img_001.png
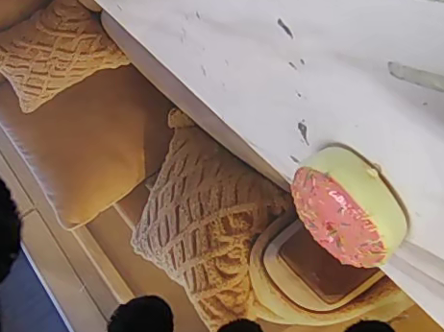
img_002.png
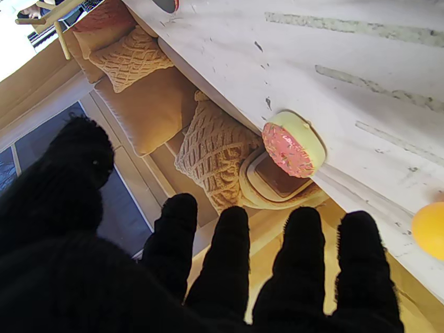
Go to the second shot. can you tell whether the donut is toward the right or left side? right
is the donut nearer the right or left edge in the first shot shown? right
